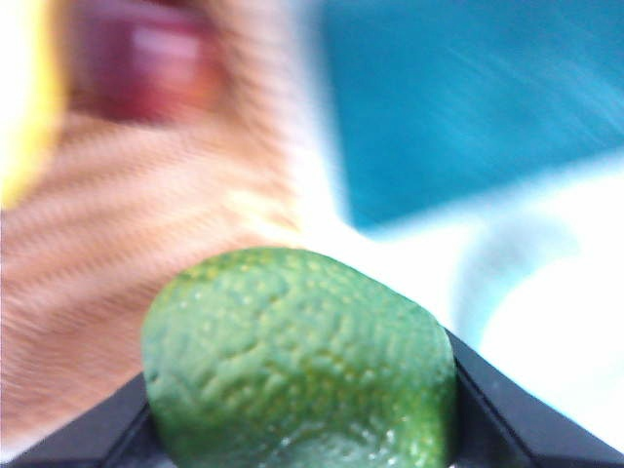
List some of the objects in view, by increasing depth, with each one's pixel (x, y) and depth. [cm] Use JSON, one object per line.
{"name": "red apple", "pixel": [140, 59], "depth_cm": 17.9}
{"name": "brown wicker basket", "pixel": [119, 209], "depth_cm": 24.5}
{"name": "teal cloth", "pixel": [438, 102], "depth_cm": 28.0}

